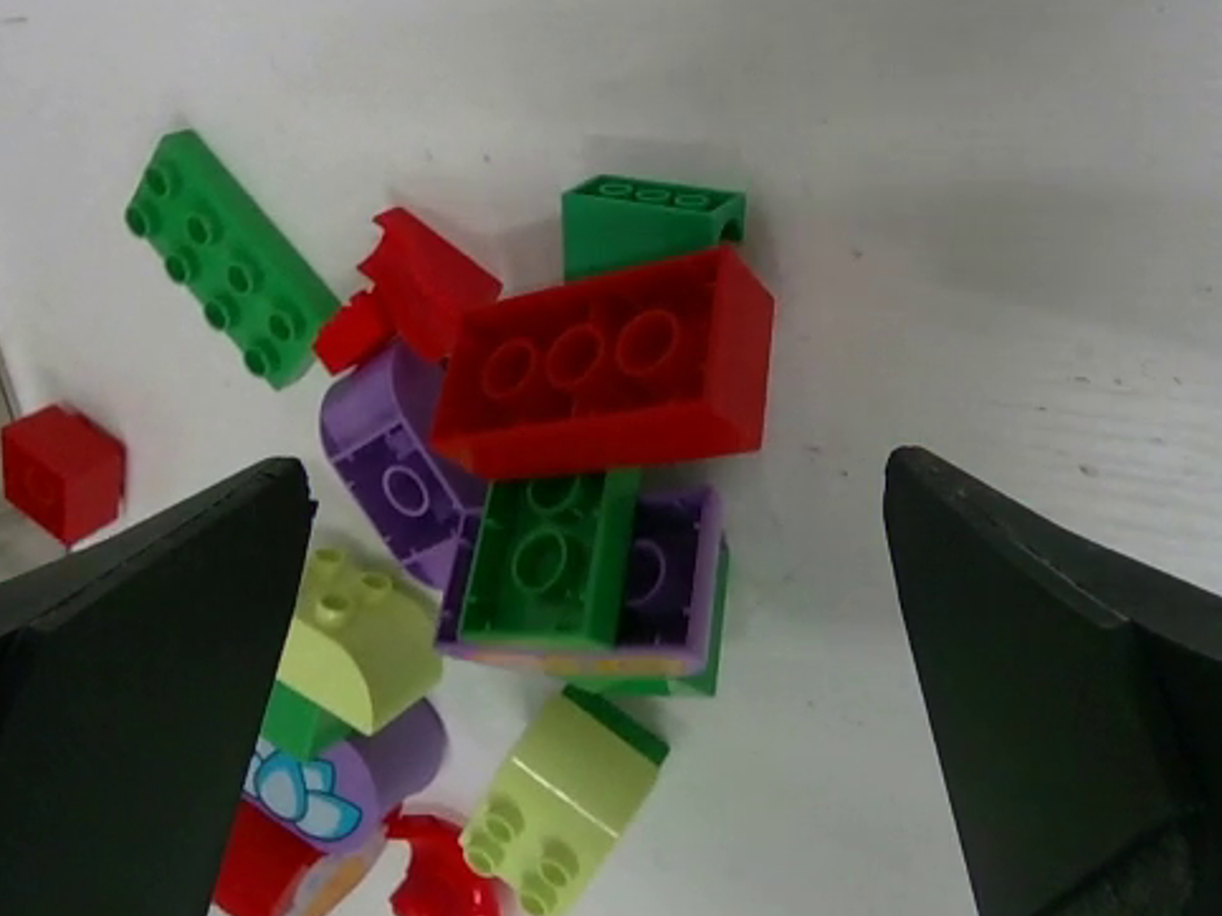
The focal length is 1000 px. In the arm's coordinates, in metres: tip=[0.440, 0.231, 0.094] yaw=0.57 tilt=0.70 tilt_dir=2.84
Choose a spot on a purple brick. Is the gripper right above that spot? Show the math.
Purple brick: pixel (418, 499)
Where the gripper would land: (661, 417)
Gap right in the image ≈ -0.076 m
Gap up in the image ≈ -0.046 m
Image right, in the arm's axes = (cos(yaw), sin(yaw)) = (cos(0.57), sin(0.57)) = (0.842, 0.540)
Image up, in the arm's axes = (-sin(yaw), cos(yaw)) = (-0.540, 0.842)
Move = gap right · image right + gap up · image up = -0.076 · (0.842, 0.540) + (-0.046) · (-0.540, 0.842) = (-0.039, -0.080) m
Goal = tip + move = (0.440, 0.231) + (-0.039, -0.080) = (0.401, 0.151) m
Length of the move = √((-0.039)² + (-0.080)²) = 0.089 m
Lined up (within 0.02 m)? 0.089 ≥ 0.02, so no
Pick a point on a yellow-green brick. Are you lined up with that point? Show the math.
Yellow-green brick: pixel (578, 778)
Where the gripper would land: (661, 417)
Gap right in the image ≈ -0.029 m
Gap up in the image ≈ -0.103 m
Image right, in the arm's axes = (cos(yaw), sin(yaw)) = (cos(0.57), sin(0.57)) = (0.842, 0.540)
Image up, in the arm's axes = (-sin(yaw), cos(yaw)) = (-0.540, 0.842)
Move = gap right · image right + gap up · image up = -0.029 · (0.842, 0.540) + (-0.103) · (-0.540, 0.842) = (0.031, -0.102) m
Goal = tip + move = (0.440, 0.231) + (0.031, -0.102) = (0.471, 0.129) m
Length of the move = √(0.031² + (-0.102)²) = 0.107 m
Lined up (within 0.02 m)? 0.107 ≥ 0.02, so no
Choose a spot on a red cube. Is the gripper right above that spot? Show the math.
Red cube: pixel (59, 456)
Where the gripper would land: (661, 417)
Gap right in the image ≈ -0.220 m
Gap up in the image ≈ -0.068 m
Image right, in the arm's axes = (cos(yaw), sin(yaw)) = (cos(0.57), sin(0.57)) = (0.842, 0.540)
Image up, in the arm's axes = (-sin(yaw), cos(yaw)) = (-0.540, 0.842)
Move = gap right · image right + gap up · image up = -0.220 · (0.842, 0.540) + (-0.068) · (-0.540, 0.842) = (-0.149, -0.176) m
Goal = tip + move = (0.440, 0.231) + (-0.149, -0.176) = (0.291, 0.055) m
Length of the move = √((-0.149)² + (-0.176)²) = 0.231 m
Lined up (within 0.02 m)? 0.231 ≥ 0.02, so no
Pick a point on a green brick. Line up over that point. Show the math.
Green brick: pixel (216, 241)
Where the gripper would land: (661, 417)
Gap right in the image ≈ -0.137 m
Gap up in the image ≈ 0.008 m
Image right, in the arm's axes = (cos(yaw), sin(yaw)) = (cos(0.57), sin(0.57)) = (0.842, 0.540)
Image up, in the arm's axes = (-sin(yaw), cos(yaw)) = (-0.540, 0.842)
Move = gap right · image right + gap up · image up = -0.137 · (0.842, 0.540) + 0.008 · (-0.540, 0.842) = (-0.120, -0.067) m
Goal = tip + move = (0.440, 0.231) + (-0.120, -0.067) = (0.320, 0.164) m
Length of the move = √((-0.120)² + (-0.067)²) = 0.137 m
Already lined up (within 0.02 m)? 0.137 ≥ 0.02, so no
